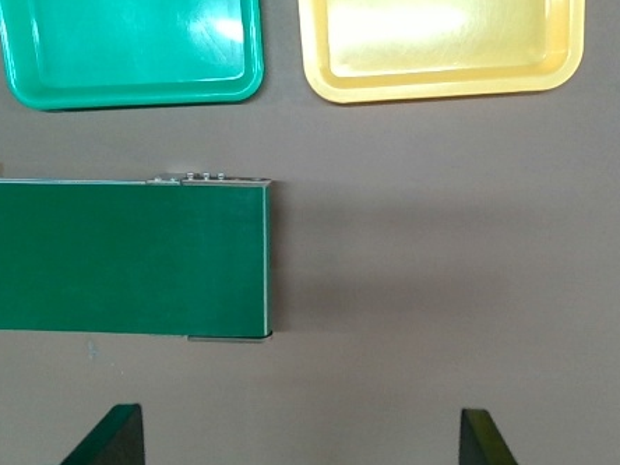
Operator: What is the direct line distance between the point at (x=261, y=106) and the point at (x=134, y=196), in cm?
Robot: Roughly 15.3 cm.
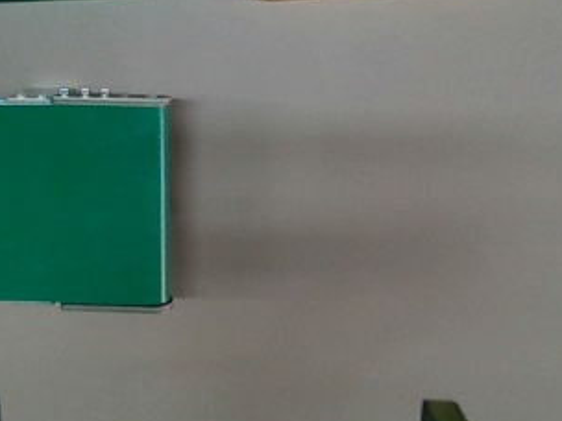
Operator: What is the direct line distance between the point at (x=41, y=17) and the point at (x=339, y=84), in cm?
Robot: Roughly 23.7 cm.
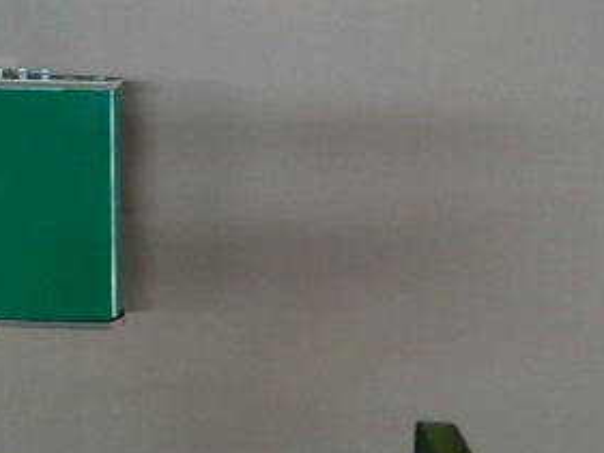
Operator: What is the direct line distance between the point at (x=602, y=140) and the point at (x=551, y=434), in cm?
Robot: Roughly 22.5 cm.
